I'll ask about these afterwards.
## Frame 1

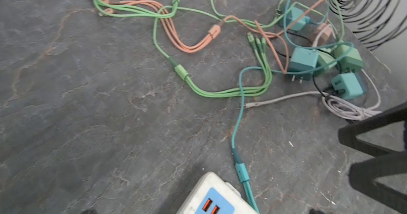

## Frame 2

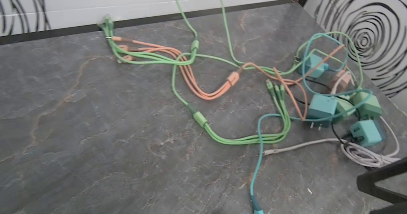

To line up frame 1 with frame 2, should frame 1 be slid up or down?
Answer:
down
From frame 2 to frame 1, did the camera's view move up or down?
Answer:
down
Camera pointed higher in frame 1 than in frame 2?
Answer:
no
